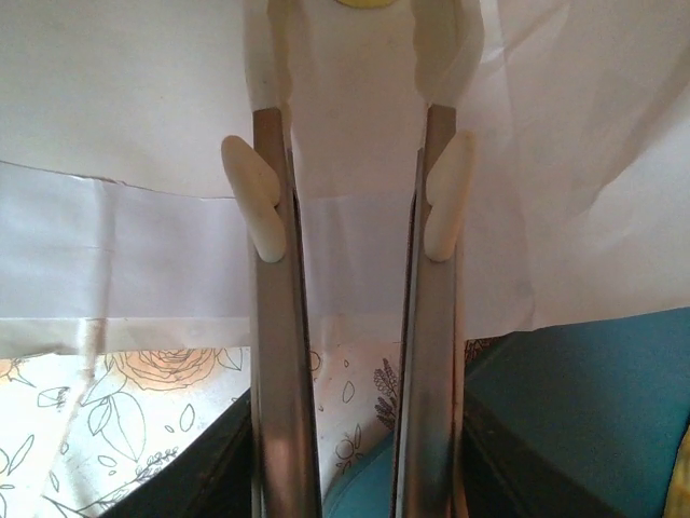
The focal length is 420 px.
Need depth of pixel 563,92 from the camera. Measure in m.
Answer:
0.216 metres, roughly.
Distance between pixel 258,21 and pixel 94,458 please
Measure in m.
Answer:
Around 0.168 metres.
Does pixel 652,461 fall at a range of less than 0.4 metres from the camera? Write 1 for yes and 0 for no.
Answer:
1
